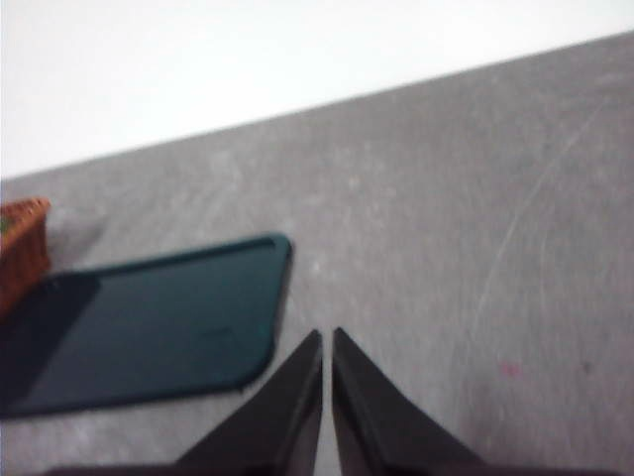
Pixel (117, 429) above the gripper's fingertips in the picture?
No.
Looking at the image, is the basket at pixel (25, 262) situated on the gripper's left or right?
Left for the basket at pixel (25, 262).
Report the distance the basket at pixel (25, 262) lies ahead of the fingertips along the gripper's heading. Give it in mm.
Roughly 299 millimeters ahead of the tips.
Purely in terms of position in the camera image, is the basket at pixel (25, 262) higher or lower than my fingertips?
In the camera image, the basket at pixel (25, 262) appears higher than the fingertips.
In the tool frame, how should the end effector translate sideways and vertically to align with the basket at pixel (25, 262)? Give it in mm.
Go 295 millimeters left and 111 millimeters down.
